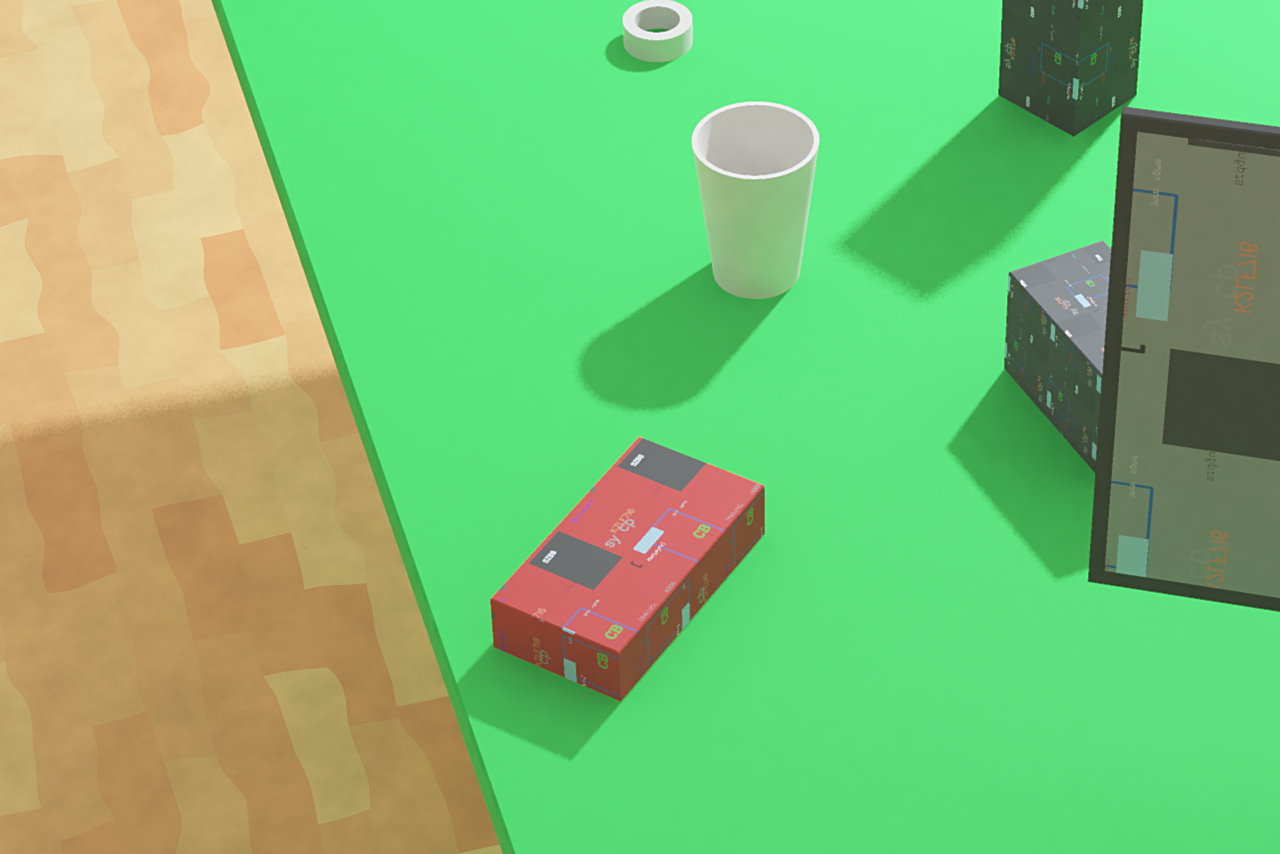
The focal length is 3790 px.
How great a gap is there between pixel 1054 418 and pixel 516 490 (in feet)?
1.09

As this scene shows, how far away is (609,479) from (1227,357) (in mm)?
439

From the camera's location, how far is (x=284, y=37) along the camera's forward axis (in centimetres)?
265.8

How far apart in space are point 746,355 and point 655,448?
0.15 meters

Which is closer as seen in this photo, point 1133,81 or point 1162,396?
point 1162,396

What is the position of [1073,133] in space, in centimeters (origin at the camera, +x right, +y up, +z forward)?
(29.1, 19.7, 254.5)

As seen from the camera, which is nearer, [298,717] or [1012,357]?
[1012,357]

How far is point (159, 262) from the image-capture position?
3498 millimetres

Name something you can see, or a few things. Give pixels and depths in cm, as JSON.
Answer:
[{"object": "box", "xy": [628, 568], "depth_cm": 218.6}, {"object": "cup", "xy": [755, 194], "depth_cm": 235.9}]

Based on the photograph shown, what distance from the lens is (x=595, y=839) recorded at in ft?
6.84

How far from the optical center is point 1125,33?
253.1 cm

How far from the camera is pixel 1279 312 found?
1924 mm

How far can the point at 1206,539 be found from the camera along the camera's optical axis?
80.21 inches

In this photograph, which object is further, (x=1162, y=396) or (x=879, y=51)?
(x=879, y=51)

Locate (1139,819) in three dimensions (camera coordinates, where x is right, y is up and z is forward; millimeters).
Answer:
(275, -216, 2084)

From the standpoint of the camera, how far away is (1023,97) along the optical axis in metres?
2.56

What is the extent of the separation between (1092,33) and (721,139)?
27.3 centimetres

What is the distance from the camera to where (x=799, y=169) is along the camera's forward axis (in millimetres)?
2358
